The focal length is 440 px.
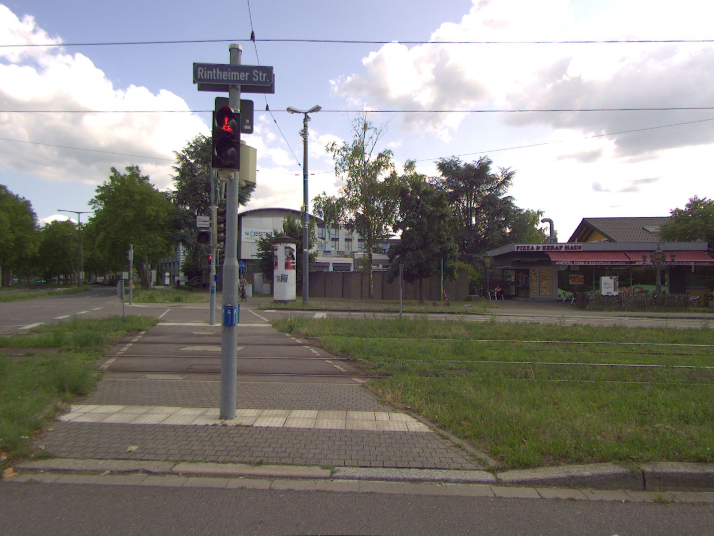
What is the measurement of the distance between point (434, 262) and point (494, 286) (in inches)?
285

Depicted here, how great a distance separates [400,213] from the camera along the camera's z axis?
100 ft

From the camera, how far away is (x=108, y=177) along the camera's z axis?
43.3m

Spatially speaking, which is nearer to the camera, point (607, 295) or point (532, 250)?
point (607, 295)

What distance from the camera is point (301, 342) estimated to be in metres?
9.53

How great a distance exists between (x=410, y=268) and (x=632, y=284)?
15568mm

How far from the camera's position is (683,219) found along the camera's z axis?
30119 millimetres

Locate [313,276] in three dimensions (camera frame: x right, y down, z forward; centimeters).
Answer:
(-415, 72, 4089)

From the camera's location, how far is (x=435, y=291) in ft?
114

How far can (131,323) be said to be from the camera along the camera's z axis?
39.9ft

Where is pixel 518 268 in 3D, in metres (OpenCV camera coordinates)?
(12.70, 0.04, 35.26)

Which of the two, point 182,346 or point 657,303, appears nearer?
point 182,346

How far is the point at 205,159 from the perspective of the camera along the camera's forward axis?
13.3 feet

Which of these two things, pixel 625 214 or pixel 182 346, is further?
pixel 625 214

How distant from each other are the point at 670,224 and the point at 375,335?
30.2 m

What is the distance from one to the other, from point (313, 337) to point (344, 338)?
1172mm

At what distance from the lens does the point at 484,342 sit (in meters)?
10.2

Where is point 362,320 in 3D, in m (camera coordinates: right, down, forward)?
(0.14, 1.45, 12.50)

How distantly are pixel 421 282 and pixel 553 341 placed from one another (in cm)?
2432

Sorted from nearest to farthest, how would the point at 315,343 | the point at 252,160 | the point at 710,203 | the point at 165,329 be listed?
the point at 252,160 → the point at 315,343 → the point at 165,329 → the point at 710,203

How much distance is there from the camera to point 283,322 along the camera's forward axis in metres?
12.9

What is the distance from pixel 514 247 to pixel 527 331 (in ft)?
67.3

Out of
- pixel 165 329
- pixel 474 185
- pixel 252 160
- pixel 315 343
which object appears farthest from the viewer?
pixel 474 185
